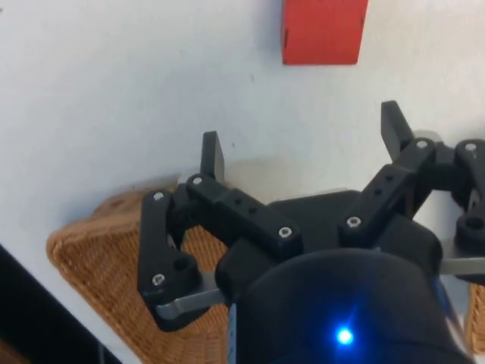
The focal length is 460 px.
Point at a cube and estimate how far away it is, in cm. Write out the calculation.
Position in the image: (324, 30)
Edge pixels: (283, 32), (362, 32)
Size in pixels = 362 - 283 = 79 px
Physical size ≈ 4.9 cm
Distance = focal length × physical size / size in pixels = 460 × 4.9 / 79 = 28.5 cm
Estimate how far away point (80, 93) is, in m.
0.38
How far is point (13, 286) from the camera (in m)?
0.76
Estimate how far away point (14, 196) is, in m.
0.47
